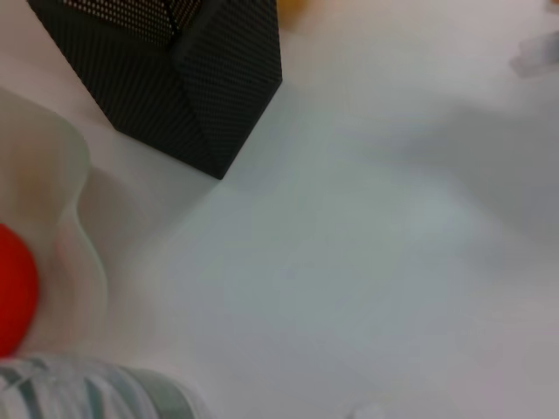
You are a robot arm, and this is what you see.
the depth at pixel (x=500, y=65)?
Roughly 298 millimeters.
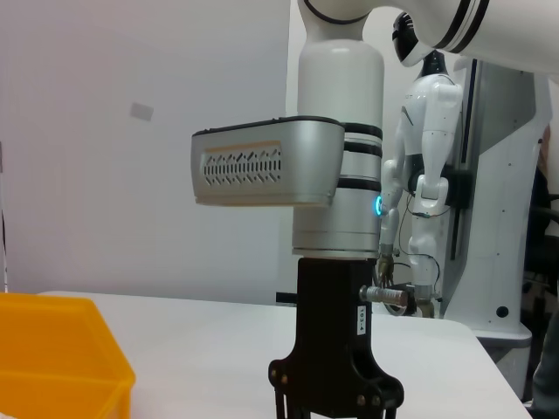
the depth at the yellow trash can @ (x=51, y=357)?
Roughly 403 millimeters.
